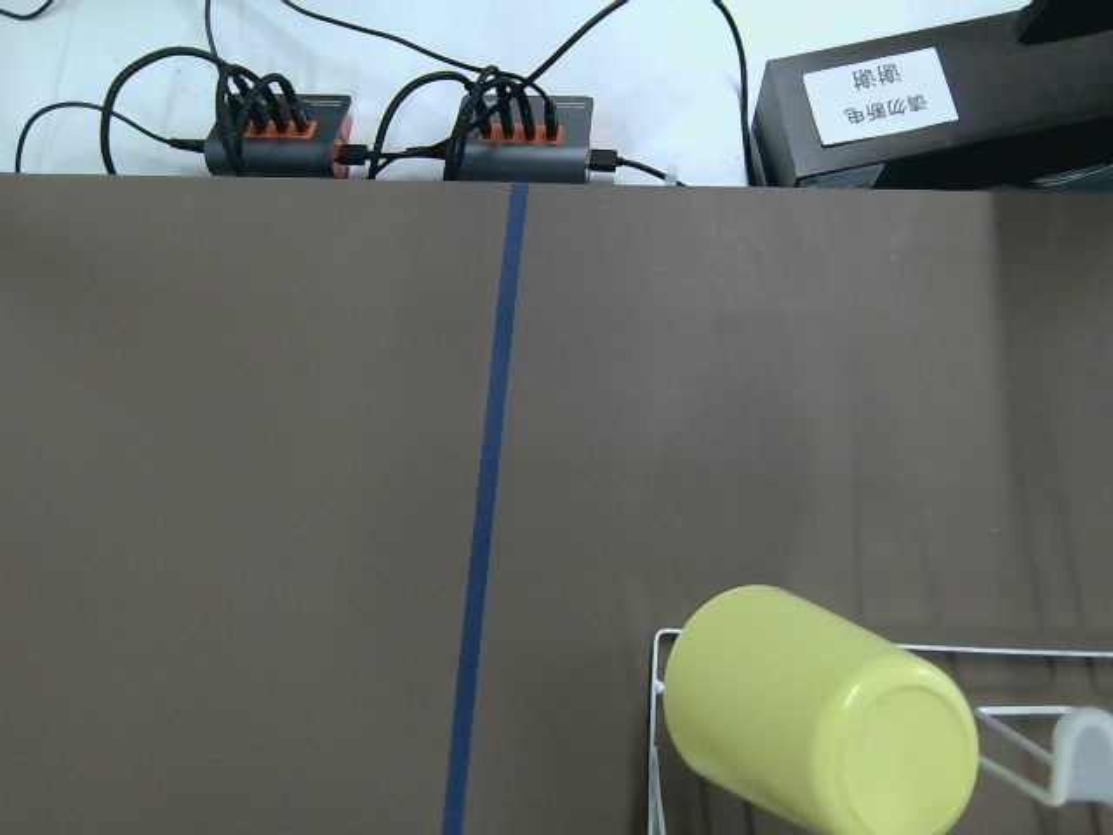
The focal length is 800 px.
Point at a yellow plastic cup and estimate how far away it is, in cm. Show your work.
Location: (806, 714)
Edges: (672, 649), (969, 793)
Span in pixels = √((969 - 672)² + (793 - 649)²) = 330 px
Physical span ≈ 10.4 cm
Distance from the camera = focal length × physical span / span in pixels = 800 × 10.4 / 330 = 25.2 cm
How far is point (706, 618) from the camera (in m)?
0.298
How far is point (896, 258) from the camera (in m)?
0.419
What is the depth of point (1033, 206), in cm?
41.7
